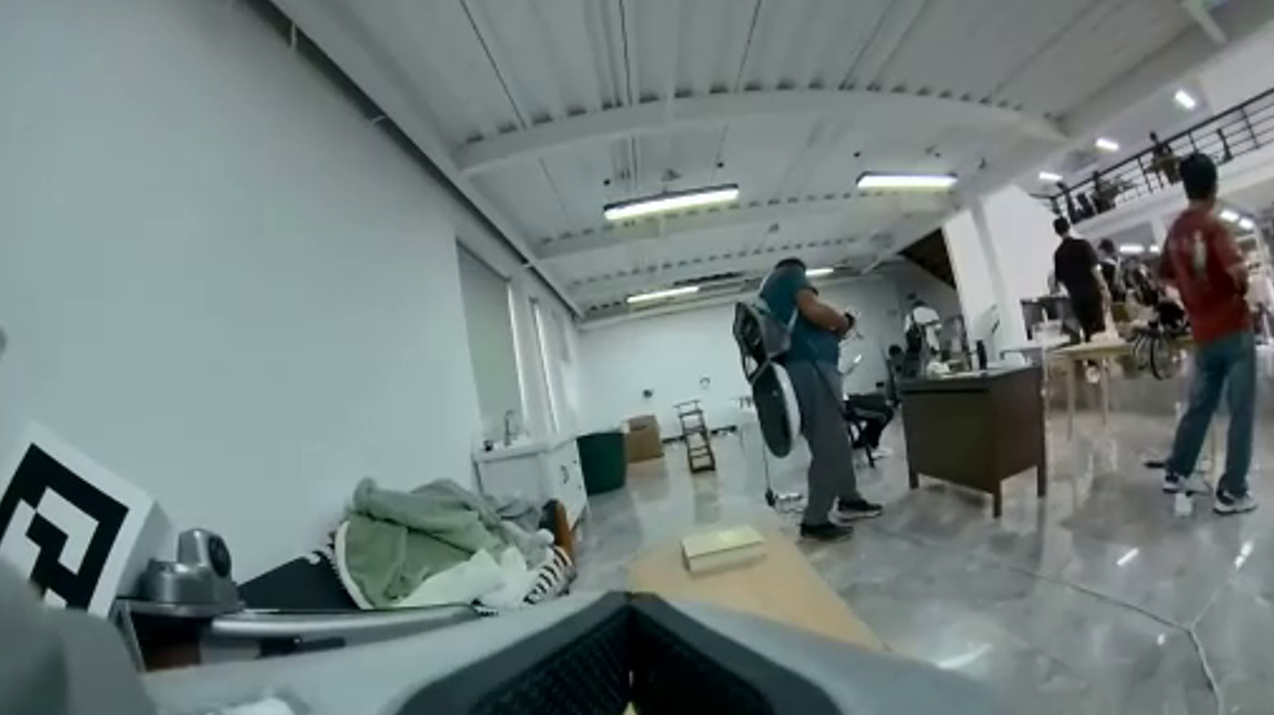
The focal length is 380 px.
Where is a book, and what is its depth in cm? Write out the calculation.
Location: (716, 550)
Opposite edges: (686, 557), (763, 541)
Span in the image = √((763 - 686)² + (557 - 541)²) = 79 px
Real span ≈ 21.0 cm
Distance from the camera = focal length · real span / span in the image = 380 · 21.0 / 79 = 101.0 cm
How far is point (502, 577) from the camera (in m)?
1.095
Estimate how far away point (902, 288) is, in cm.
431.3
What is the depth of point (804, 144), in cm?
270.9
